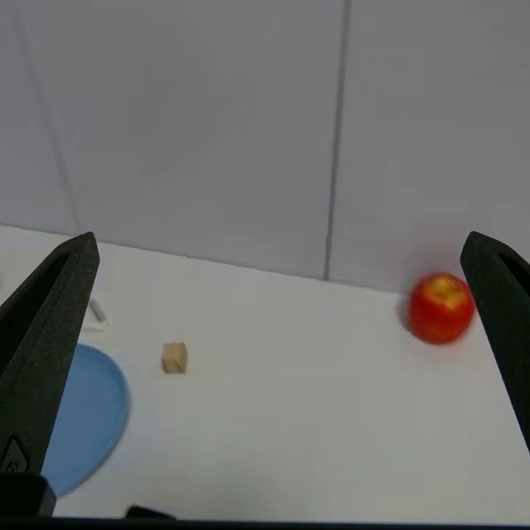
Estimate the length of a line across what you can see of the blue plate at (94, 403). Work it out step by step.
Real size ~ 14.7 cm
Opposite edges: (71, 491), (108, 356)
Apparent size = sqrt((108 - 71)**2 + (491 - 356)**2) = 140 px
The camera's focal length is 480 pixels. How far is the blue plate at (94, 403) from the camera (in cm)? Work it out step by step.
Distance = focal length * real size / apparent size = 480 * 14.7 / 140 = 50.4 cm
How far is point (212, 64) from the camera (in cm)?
53.2
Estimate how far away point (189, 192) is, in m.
0.653
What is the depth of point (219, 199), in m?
0.646
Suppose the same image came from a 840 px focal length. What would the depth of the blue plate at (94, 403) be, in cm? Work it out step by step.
Distance = focal length * real size / apparent size = 840 * 14.7 / 140 = 88.2 cm
